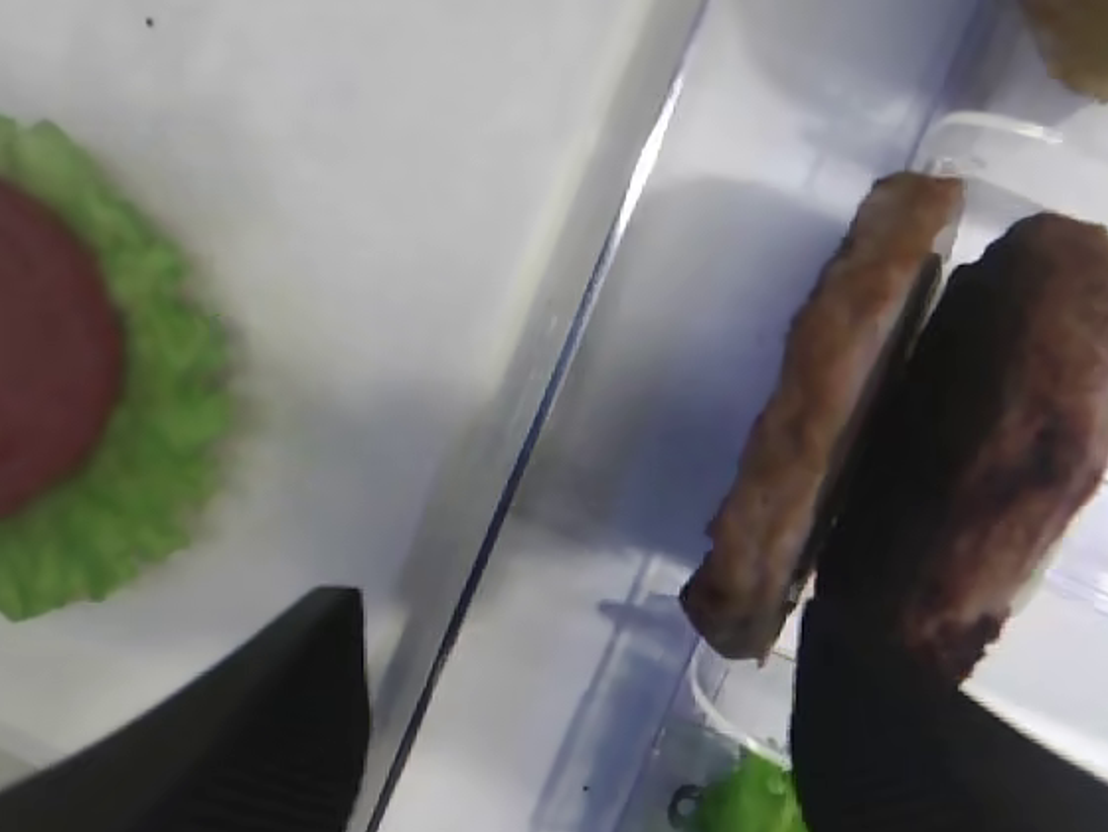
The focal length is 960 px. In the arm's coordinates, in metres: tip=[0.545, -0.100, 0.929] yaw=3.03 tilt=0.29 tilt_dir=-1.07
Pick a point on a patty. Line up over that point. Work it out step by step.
Patty: at (38, 321)
Going straight down, the gripper lands at: (667, 482)
Gap right in the image ≈ -0.136 m
Gap up in the image ≈ 0.038 m
Image right, in the arm's axes = (cos(yaw), sin(yaw)) = (cos(3.03), sin(3.03)) = (-0.994, 0.111)
Image up, in the arm's axes = (-sin(yaw), cos(yaw)) = (-0.111, -0.994)
Move = gap right · image right + gap up · image up = -0.136 · (-0.994, 0.111) + 0.038 · (-0.111, -0.994) = (0.131, -0.053) m
Target = tip + move = (0.545, -0.100) + (0.131, -0.053) = (0.676, -0.153) m
Distance to move = √(0.131² + (-0.053)²) = 0.141 m
Lined up before moving (within 0.02 m)? 0.141 ≥ 0.02, so no
